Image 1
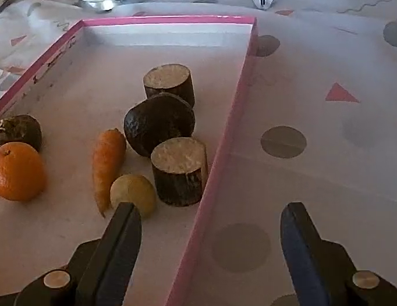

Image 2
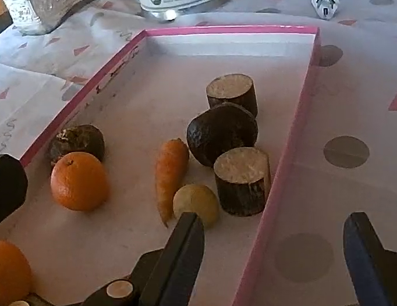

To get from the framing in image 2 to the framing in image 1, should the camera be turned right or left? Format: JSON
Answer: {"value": "right"}
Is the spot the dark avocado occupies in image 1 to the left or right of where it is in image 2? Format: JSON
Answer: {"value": "left"}
